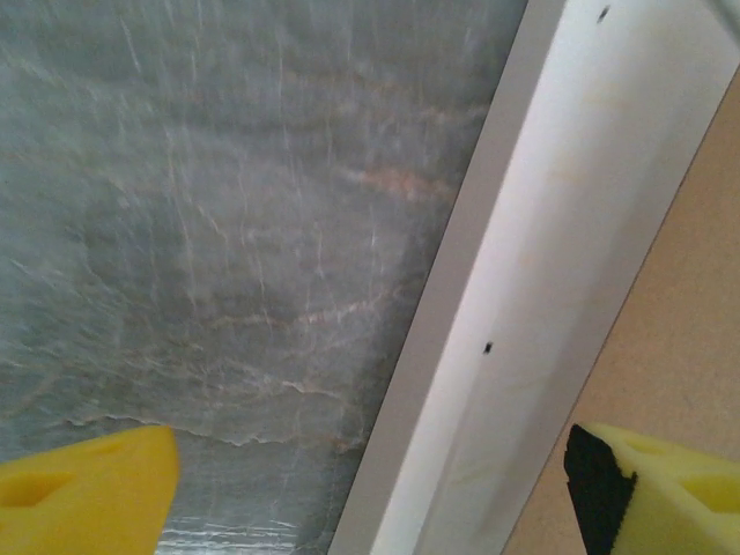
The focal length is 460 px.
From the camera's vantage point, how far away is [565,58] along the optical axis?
0.176m

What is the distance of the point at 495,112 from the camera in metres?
0.186

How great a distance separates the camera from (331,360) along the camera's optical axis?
168mm

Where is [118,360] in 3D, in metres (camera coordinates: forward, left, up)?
(0.136, 0.074, -0.024)

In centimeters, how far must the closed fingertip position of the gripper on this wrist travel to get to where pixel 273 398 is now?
7.4

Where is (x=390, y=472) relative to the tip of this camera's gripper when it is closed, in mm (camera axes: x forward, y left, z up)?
(72, -8, -36)

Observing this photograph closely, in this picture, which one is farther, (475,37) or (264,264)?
(475,37)

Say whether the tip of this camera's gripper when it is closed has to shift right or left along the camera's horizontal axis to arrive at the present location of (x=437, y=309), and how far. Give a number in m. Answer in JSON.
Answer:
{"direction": "right", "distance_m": 0.027}

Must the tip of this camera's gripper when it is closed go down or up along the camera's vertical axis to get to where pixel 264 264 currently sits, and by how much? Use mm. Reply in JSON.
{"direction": "up", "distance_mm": 40}

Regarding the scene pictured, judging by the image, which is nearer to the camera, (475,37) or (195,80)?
(195,80)

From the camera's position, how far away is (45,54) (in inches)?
4.75

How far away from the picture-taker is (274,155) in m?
0.151

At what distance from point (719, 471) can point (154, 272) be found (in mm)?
140

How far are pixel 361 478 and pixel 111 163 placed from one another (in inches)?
5.48

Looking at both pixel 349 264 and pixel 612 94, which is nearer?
pixel 349 264

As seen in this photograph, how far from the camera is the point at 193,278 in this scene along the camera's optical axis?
0.469 ft

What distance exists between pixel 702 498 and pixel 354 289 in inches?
4.67

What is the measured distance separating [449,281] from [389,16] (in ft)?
0.328

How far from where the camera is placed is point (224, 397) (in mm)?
151

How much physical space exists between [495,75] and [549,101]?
2.8 cm

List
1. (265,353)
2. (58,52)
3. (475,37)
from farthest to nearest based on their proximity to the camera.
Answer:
1. (475,37)
2. (265,353)
3. (58,52)

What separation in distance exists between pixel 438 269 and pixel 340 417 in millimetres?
69

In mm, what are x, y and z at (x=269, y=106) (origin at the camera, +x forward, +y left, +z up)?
(149, 31, 56)

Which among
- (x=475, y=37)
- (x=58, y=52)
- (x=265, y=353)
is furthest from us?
(x=475, y=37)

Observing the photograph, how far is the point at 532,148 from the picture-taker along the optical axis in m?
0.173

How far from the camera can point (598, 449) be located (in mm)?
80

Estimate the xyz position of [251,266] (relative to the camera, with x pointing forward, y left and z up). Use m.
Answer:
(0.151, 0.037, 0.004)
